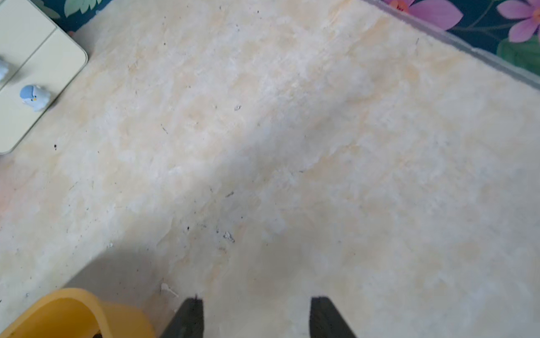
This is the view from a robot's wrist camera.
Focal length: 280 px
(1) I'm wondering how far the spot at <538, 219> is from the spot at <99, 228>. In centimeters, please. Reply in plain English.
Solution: Just about 35.2 cm.
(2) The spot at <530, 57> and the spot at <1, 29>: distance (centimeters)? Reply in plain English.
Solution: That's roughly 54.1 cm.
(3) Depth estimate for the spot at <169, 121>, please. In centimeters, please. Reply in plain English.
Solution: The depth is 30.2 cm.
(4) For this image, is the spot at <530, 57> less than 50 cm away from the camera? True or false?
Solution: True.
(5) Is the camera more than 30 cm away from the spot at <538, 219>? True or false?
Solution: False.
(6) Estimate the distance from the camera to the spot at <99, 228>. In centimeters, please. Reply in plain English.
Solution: I'd say 27.1 cm.
